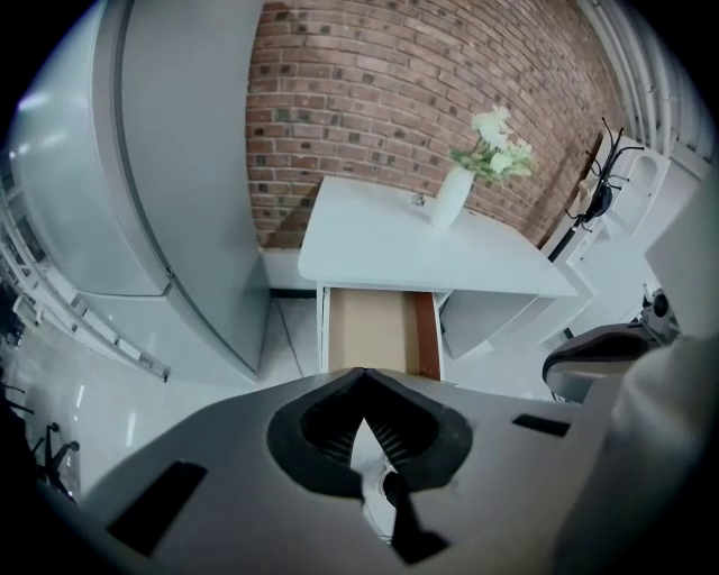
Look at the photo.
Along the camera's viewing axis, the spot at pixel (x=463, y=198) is 38.9cm out.
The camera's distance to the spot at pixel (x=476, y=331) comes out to 83.6cm.
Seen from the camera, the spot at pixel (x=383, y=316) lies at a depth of 50.2cm.
